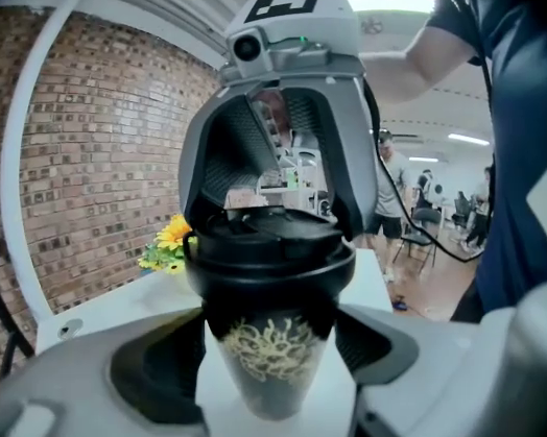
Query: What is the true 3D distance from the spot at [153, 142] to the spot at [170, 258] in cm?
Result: It comes to 104.7 cm.
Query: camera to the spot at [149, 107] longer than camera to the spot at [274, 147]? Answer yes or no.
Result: Yes.
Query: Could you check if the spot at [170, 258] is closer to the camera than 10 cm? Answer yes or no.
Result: No.
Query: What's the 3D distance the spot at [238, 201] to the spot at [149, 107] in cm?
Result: approx 119.0 cm
